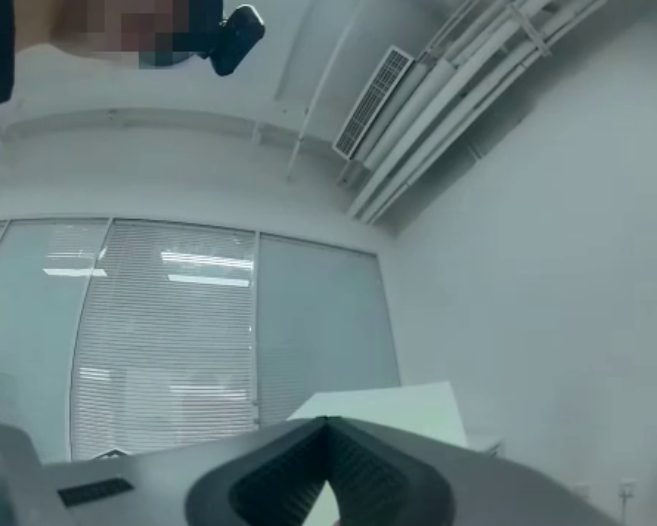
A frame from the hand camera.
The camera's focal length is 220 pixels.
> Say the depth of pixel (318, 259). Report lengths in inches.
Its depth is about 69.4 in.
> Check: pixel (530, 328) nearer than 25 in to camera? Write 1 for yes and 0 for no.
0
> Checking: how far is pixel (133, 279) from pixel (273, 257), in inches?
Estimated: 36.7 in.
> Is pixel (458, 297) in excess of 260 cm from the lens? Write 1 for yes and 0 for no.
0
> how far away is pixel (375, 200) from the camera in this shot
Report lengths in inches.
Pixel (375, 200) sits about 78.7 in away.
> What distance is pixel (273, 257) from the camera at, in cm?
160.4 cm.
